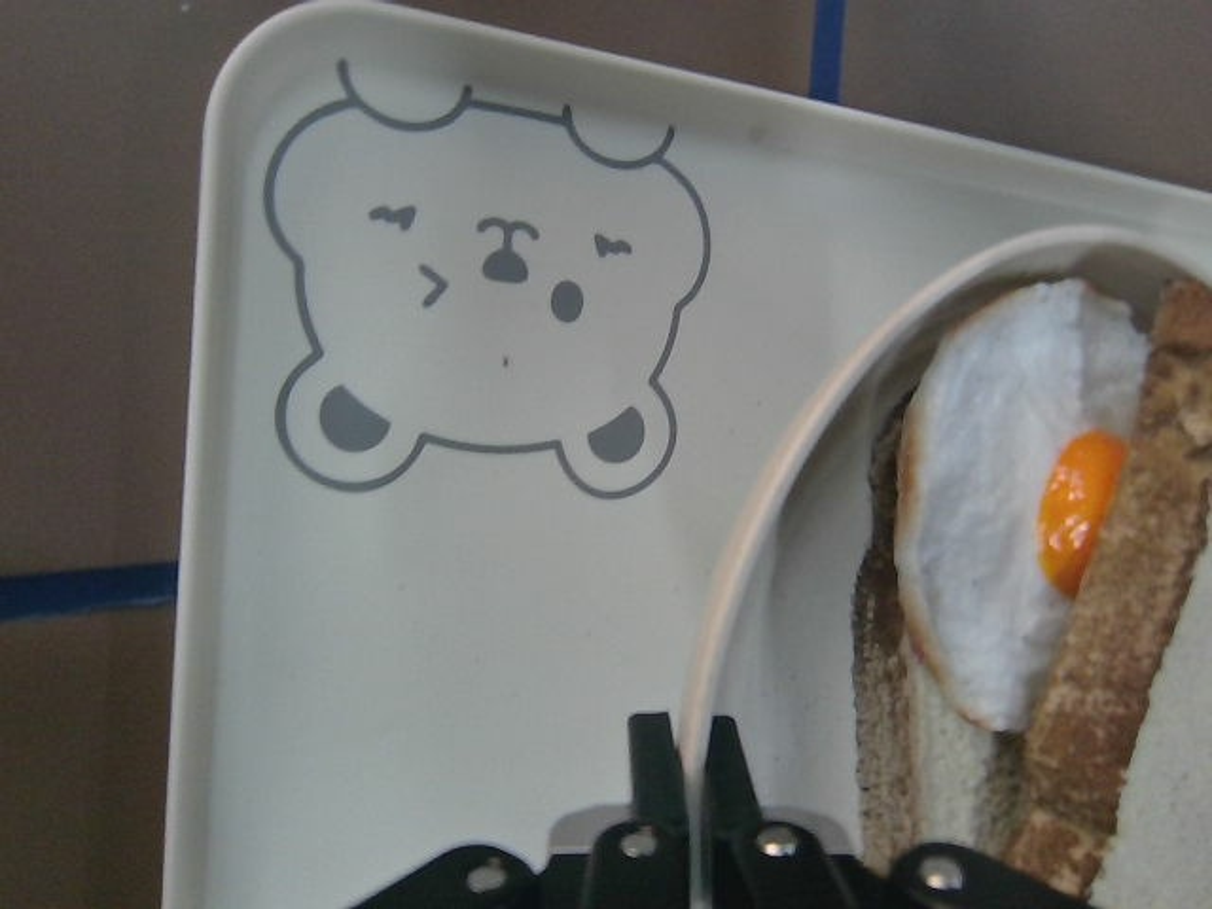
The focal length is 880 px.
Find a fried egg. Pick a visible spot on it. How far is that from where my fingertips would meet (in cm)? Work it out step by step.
Where the fingertips would meet: pixel (679, 773), depth ≈ 16.0 cm
Fried egg: pixel (1019, 415), depth ≈ 16.9 cm
Ahead = object depth - fingertip depth = 16.9 - 16.0 = 0.9 cm
Right of the fingertips ≈ 6.6 cm
Down from the fingertips ≈ -6.6 cm
Distance = √(ahead² + right² + down²) = √(0.9² + 6.6² + (-6.6)²) = 9.4 cm
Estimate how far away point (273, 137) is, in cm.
20.4
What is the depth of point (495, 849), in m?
0.110
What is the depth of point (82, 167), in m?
0.193
